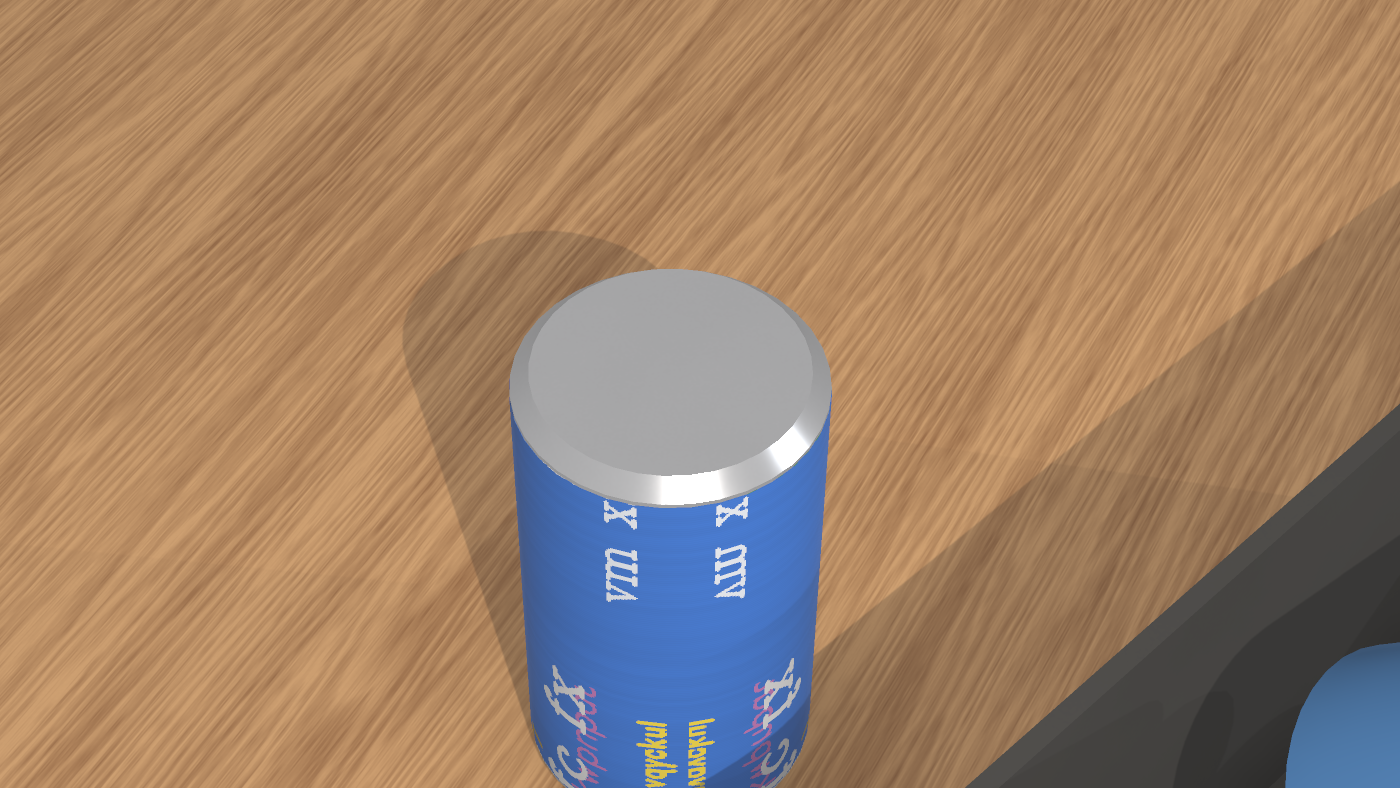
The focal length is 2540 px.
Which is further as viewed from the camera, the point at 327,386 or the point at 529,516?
the point at 327,386

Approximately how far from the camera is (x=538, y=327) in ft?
1.728

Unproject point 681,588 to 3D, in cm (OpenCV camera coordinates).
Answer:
(-0.4, 4.0, 51.7)

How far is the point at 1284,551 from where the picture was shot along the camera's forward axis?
1.636 ft

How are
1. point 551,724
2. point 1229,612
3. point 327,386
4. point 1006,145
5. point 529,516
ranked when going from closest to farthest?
1. point 1229,612
2. point 529,516
3. point 551,724
4. point 327,386
5. point 1006,145

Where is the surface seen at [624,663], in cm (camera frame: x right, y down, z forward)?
(-1.6, 5.7, 53.8)

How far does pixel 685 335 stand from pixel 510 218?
0.210 metres

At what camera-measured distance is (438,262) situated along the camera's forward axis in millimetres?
712

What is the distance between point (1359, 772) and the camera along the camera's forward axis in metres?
0.443

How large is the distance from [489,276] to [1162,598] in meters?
0.207

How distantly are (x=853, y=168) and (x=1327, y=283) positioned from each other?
13.8 cm

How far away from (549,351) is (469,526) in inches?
5.37

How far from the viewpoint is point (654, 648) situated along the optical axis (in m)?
0.532

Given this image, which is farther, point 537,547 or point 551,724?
point 551,724

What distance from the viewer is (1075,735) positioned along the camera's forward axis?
46.7cm

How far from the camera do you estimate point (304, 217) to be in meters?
0.724

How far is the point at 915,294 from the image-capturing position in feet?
2.313
